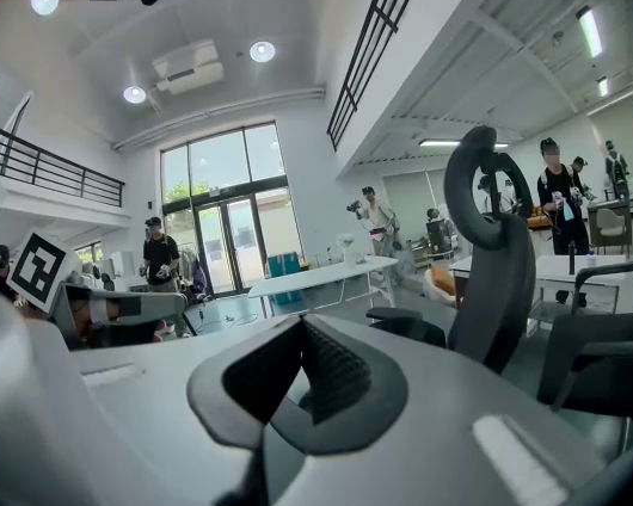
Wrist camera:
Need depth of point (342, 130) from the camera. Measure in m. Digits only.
3.36
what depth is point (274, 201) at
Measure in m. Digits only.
4.33
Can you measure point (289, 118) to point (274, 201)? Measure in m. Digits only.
2.29
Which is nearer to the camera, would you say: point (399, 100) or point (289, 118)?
point (399, 100)
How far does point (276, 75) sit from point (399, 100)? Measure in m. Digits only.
3.41
